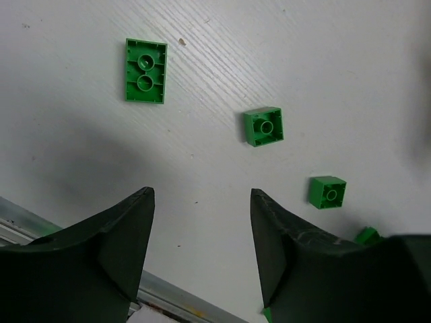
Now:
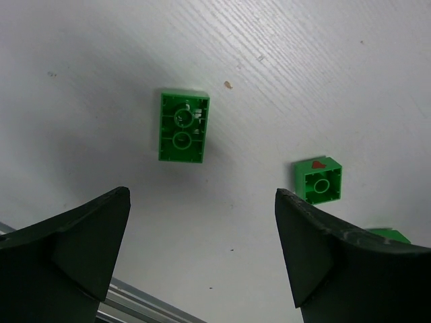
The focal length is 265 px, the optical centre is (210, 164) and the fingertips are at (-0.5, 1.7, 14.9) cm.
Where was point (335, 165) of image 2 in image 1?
[275, 109]
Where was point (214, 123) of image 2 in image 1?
[171, 76]
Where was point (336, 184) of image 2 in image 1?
[278, 126]
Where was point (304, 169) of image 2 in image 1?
[251, 114]
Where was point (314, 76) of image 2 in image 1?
[251, 36]
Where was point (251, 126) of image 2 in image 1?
[204, 78]
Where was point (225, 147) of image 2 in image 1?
[183, 97]
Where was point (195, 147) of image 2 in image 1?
[157, 90]
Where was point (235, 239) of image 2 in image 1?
[198, 190]
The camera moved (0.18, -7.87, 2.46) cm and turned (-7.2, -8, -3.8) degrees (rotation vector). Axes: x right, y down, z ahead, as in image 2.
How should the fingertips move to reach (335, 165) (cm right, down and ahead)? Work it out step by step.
In image 1: (275, 109)
Lens distortion: small
Corrected for the turn = (275, 109) rotated by (7.2, 8, 3.8) degrees = (324, 76)
Disparity in y = 76 - 165 = -89 px
Pixels from centre = 76 - 164 = -88 px
Depth = (focal length * move down - pixels from centre * move ahead) / disparity = (265 * (-7.87) - (-88) * 2.46) / (-89) = (-2085.55 - (-216.48)) / (-89) = -1869.07 / (-89) = 21.0 cm
Right of the camera = (x - centre x) * depth / focal length = (335 - 210) * 21.0 / 265 = 9.9 cm
Down from the camera = (y - centre y) * depth / focal length = (165 - 164) * 21.0 / 265 = 0.1 cm
Offset = (right, down, depth) - fingertips = (9.9, 0.1, 21.0) - (-0.5, 1.7, 14.9) = (10.4, -1.6, 6.1) cm
Between the fingers? no
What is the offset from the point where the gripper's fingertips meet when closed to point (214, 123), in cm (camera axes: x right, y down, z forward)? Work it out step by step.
In image 1: (171, 76)
Lens distortion: small
Corrected for the turn = (171, 76) rotated by (7.2, 8, 3.8) degrees = (215, 37)
Disparity in y = 37 - 123 = -86 px
Pixels from centre = 37 - 164 = -127 px
Depth = (focal length * move down - pixels from centre * move ahead) / disparity = (265 * (-7.87) - (-127) * 2.46) / (-86) = (-2085.55 - (-312.42)) / (-86) = -1773.13 / (-86) = 20.6 cm
Right of the camera = (x - centre x) * depth / focal length = (214 - 210) * 20.6 / 265 = 0.3 cm
Down from the camera = (y - centre y) * depth / focal length = (123 - 164) * 20.6 / 265 = -3.2 cm
Offset = (right, down, depth) - fingertips = (0.3, -3.2, 20.6) - (-0.5, 1.7, 14.9) = (0.8, -4.9, 5.7) cm
Between the fingers? no
